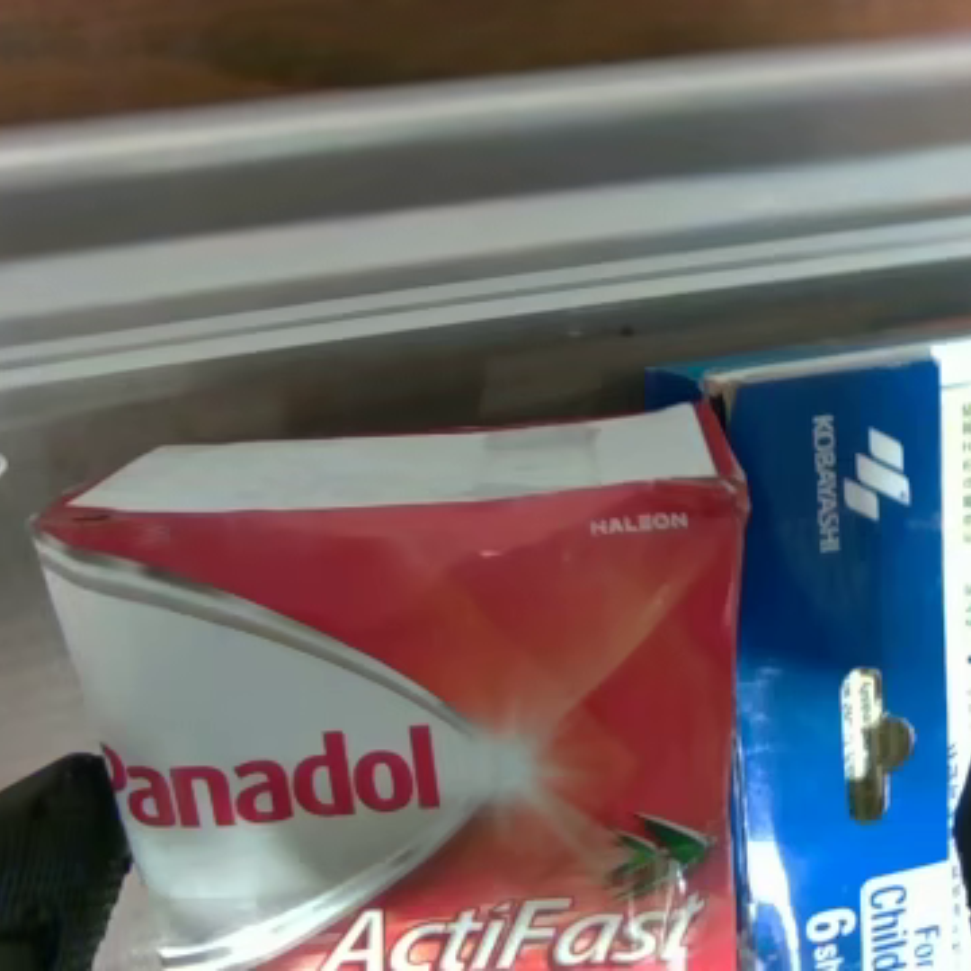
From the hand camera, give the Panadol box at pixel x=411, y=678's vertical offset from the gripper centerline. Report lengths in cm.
up: 2.7 cm
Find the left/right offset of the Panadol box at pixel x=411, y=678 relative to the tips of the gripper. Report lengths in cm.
left: 0.8 cm
